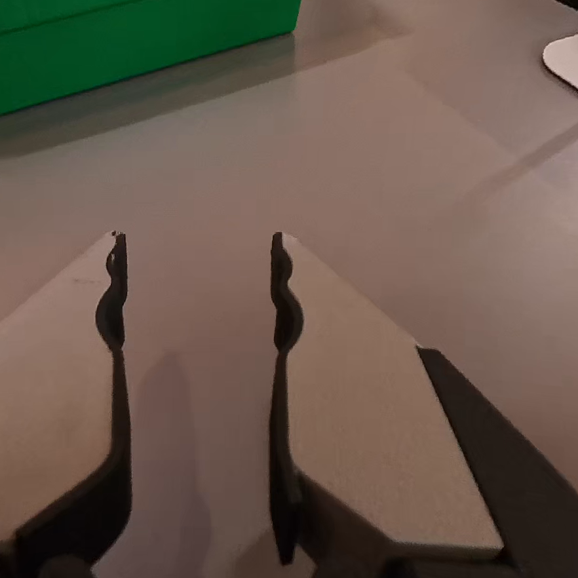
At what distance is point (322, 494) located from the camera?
0.070m

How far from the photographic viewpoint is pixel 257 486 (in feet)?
0.626

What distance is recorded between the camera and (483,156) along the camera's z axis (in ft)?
1.043

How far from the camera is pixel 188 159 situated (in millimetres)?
294

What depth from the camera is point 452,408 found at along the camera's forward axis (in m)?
0.087

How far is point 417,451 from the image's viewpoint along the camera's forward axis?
3.10 inches

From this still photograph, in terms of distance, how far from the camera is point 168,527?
0.178 meters

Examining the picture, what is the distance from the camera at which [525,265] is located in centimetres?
27.0

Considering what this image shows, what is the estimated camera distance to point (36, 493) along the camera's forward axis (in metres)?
0.063
